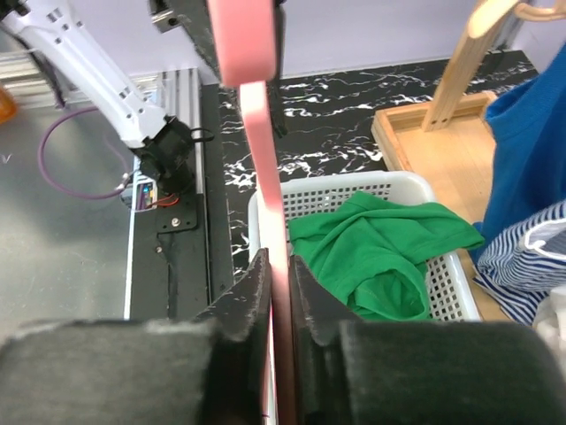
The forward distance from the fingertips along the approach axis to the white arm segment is thirteen inches.
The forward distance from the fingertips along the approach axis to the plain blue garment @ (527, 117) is seven inches.
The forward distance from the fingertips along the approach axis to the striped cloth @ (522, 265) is three inches.
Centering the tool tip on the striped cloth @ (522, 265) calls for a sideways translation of eight inches right.
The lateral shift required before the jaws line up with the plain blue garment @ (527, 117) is nine inches right.
